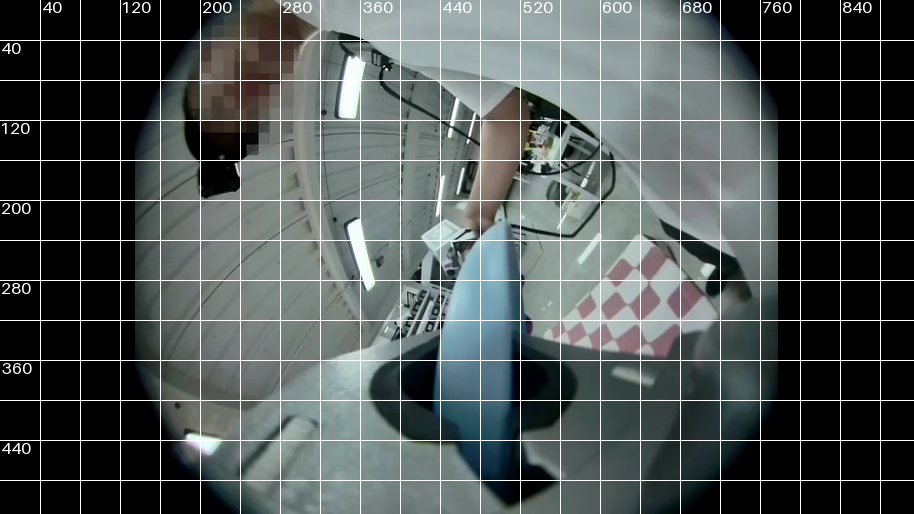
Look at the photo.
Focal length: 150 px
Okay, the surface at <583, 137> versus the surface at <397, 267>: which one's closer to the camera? surface at <583, 137>
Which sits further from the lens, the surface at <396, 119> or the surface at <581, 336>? surface at <396, 119>
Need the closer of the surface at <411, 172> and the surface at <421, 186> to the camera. surface at <411, 172>
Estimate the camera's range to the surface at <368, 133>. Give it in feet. 4.7
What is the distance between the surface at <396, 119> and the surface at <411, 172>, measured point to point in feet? 3.4
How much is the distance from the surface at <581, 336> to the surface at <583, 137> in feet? 5.3
